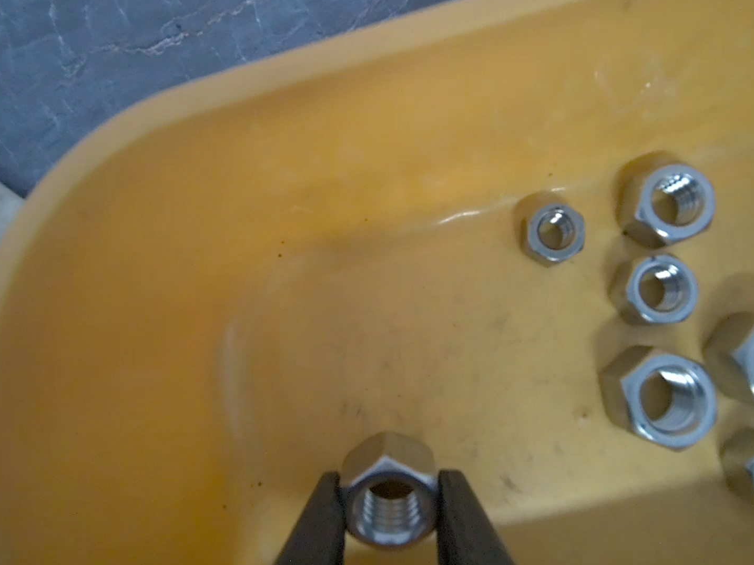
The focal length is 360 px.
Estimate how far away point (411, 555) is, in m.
0.112
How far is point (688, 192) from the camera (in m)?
0.103
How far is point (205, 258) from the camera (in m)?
0.095
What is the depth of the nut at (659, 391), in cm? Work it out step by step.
True size ~ 2.3 cm
Opposite edges: (643, 437), (673, 354)
Size in the image = sqrt((673 - 643)**2 + (437 - 354)**2) = 88 px
Distance from the camera = focal length * true size / size in the image = 360 * 2.3 / 88 = 9.4 cm
